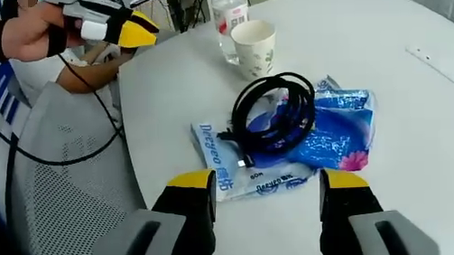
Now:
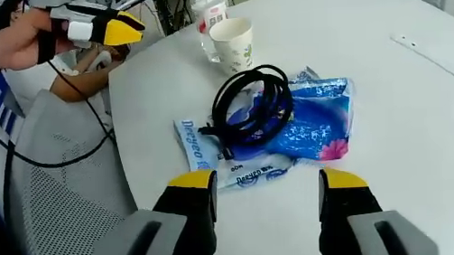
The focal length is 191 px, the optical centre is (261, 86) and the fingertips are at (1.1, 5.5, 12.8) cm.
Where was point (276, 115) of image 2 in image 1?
[299, 124]
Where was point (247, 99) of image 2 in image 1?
[269, 105]
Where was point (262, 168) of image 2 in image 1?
[282, 177]
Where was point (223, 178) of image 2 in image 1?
[242, 185]
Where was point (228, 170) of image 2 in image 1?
[248, 177]
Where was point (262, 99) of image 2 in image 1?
[286, 107]
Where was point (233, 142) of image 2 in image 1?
[254, 149]
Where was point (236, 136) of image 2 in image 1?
[258, 144]
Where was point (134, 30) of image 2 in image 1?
[148, 33]
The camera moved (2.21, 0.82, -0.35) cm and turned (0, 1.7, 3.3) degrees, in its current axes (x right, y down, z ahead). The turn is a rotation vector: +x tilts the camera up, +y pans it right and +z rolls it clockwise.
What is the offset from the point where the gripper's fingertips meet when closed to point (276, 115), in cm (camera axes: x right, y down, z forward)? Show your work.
Match in image 1: (299, 124)
Lens distortion: small
With the camera's turn undone = (299, 124) rotated by (0, -1.7, -3.3) degrees = (295, 122)
Shift in x = 295 − 276 = 19 px
Pixels from centre = 295 − 261 = 34 px
Depth = (focal length × move right − pixels from centre × move ahead) / shift = (191 × 2.21 − 34 × (-0.35)) / 19 = (422.11 − (-11.9)) / 19 = 434.01 / 19 = 22.8 cm
Right of the camera = (x − centre x) × depth / focal length = (276 − 261) × 22.8 / 191 = 1.8 cm
Down from the camera = (y − centre y) × depth / focal length = (115 − 86) × 22.8 / 191 = 3.5 cm
From the fingertips = (right, down, depth) − fingertips = (1.8, 3.5, 22.8) − (1.1, 5.5, 12.8) = (0.7, -2.0, 10.0) cm
Would closing now pinch that exact spot? no
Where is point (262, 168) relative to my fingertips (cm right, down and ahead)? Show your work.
Match in image 1: (282, 177)
Lens distortion: too large to triangulate
Depth ≈ 19.7 cm
Right of the camera ≈ 0.0 cm
Down from the camera ≈ 9.1 cm
From the fingertips = (right, down, depth) − fingertips = (0.0, 9.1, 19.7) − (1.1, 5.5, 12.8) = (-1.1, 3.6, 6.9) cm
Would closing now pinch that exact spot? no
